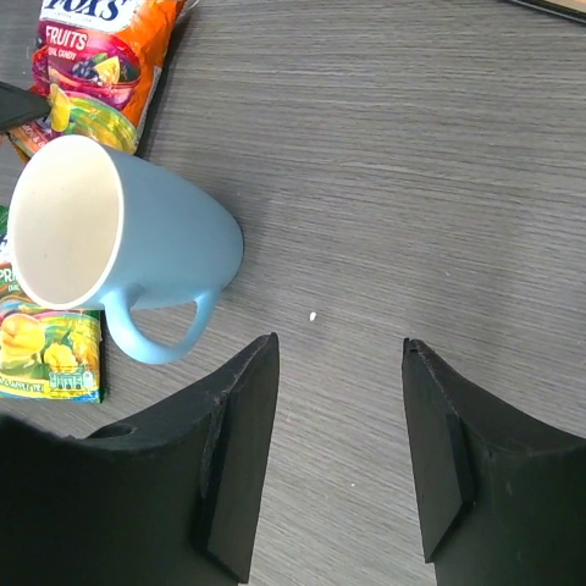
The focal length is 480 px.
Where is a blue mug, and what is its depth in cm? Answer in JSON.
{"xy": [112, 261], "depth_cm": 20.5}
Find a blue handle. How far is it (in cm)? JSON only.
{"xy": [142, 348], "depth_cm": 21.1}
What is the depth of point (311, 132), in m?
0.286
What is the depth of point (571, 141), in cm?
22.4
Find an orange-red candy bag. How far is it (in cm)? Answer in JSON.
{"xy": [98, 57], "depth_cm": 31.0}
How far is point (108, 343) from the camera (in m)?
0.349
